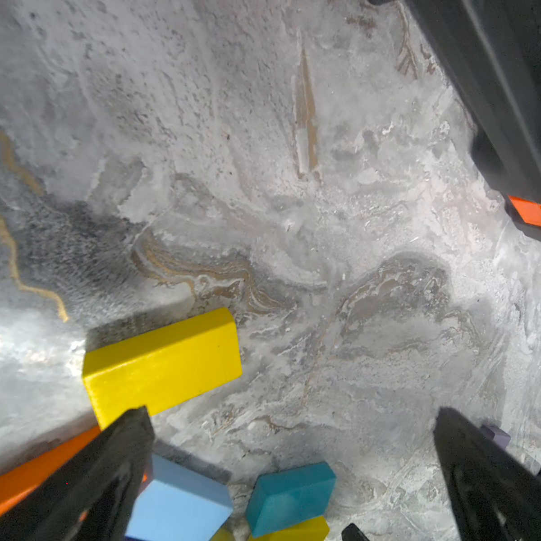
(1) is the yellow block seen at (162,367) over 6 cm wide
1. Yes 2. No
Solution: 2
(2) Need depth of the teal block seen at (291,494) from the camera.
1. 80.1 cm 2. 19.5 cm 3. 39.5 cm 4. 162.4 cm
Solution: 2
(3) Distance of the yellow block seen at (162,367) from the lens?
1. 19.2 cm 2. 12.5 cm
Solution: 2
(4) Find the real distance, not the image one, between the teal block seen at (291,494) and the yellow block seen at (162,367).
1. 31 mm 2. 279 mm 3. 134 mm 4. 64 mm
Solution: 3
